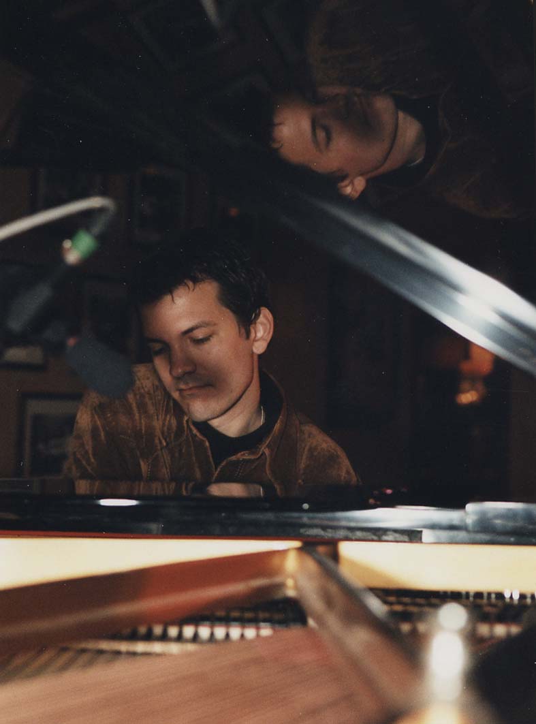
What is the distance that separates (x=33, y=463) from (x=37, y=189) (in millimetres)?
568

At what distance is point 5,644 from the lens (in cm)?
82

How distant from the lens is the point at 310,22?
1.23 m

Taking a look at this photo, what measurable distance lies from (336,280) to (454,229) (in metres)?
0.26

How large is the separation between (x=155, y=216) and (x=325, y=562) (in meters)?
0.75

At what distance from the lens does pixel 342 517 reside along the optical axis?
1.14 metres

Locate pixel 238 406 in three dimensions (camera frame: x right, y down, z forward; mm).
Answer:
(-63, 93, 1272)

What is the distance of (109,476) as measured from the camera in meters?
1.24

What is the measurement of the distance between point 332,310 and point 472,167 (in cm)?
41

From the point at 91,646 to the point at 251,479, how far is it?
0.43 meters

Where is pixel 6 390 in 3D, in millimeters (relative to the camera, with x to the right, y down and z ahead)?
(-544, 60, 1263)

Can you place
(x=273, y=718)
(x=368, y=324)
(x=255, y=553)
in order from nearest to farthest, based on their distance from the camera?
(x=273, y=718)
(x=255, y=553)
(x=368, y=324)

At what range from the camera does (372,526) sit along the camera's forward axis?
44.5 inches

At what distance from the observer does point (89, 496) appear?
1167 mm

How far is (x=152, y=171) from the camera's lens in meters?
1.23

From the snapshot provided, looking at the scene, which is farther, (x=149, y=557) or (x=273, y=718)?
(x=149, y=557)

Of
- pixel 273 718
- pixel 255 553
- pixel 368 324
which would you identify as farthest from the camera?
pixel 368 324

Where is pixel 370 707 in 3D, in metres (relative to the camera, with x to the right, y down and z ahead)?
(0.09, 0.32, 0.55)

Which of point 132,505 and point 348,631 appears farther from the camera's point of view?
point 132,505

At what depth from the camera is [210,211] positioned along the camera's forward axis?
1234 millimetres

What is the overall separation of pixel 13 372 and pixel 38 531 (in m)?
0.33

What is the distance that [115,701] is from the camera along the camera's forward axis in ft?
2.07
